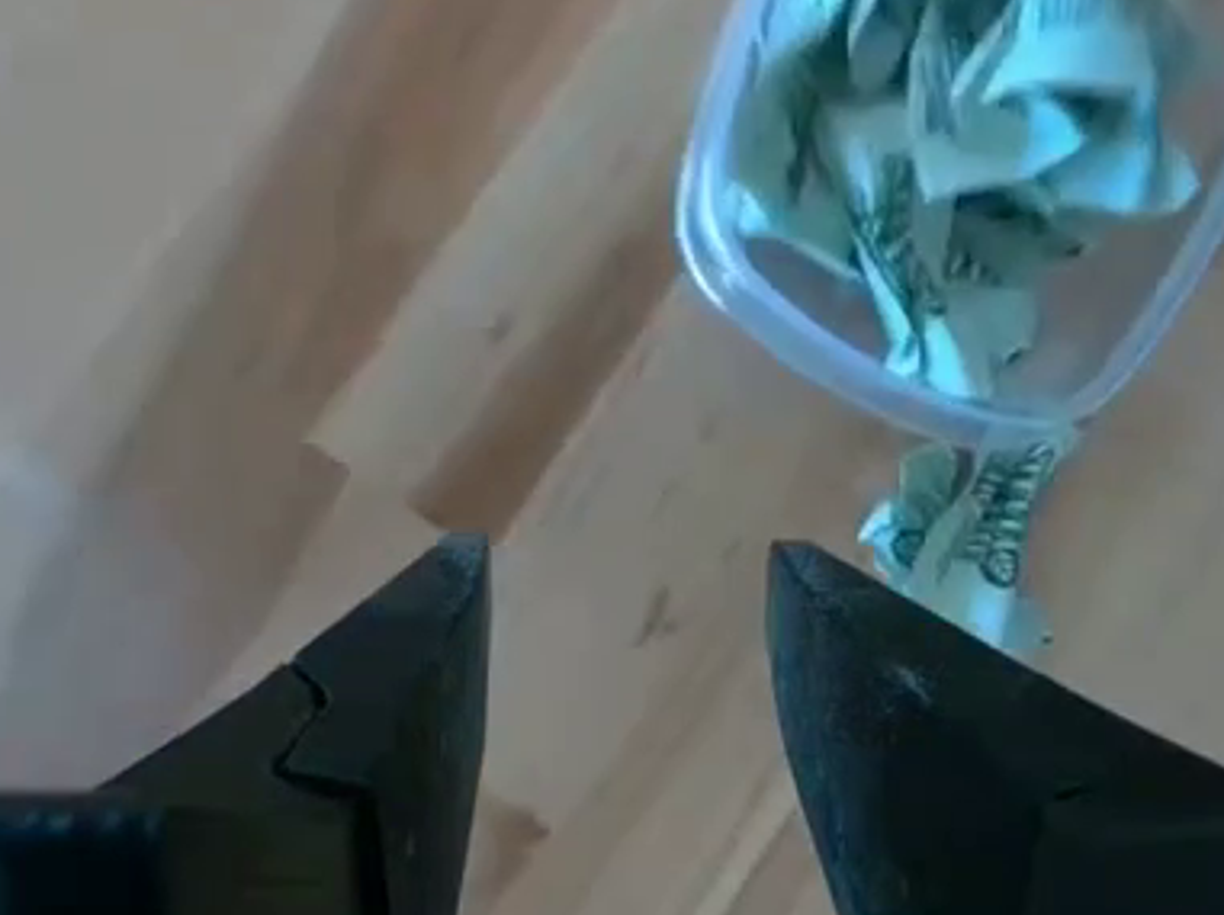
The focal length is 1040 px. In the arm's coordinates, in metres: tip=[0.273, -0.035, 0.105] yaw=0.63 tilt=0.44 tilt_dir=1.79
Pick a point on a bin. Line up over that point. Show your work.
Bin: pixel (721, 245)
Where the gripper would land: (501, 530)
Offset right in the image ≈ 0.040 m
Offset up in the image ≈ 0.057 m
Image right, in the arm's axes = (cos(yaw), sin(yaw)) = (cos(0.63), sin(0.63)) = (0.808, 0.589)
Image up, in the arm's axes = (-sin(yaw), cos(yaw)) = (-0.589, 0.808)
Move = offset right × image right + offset up × image up = 0.040 × (0.808, 0.589) + 0.057 × (-0.589, 0.808) = (-0.001, 0.070) m
New position = tip + move = (0.273, -0.035) + (-0.001, 0.070) = (0.272, 0.035) m
Distance to move = √((-0.001)² + 0.070²) = 0.070 m
Already lined up (within 0.02 m)? 0.070 ≥ 0.02, so no
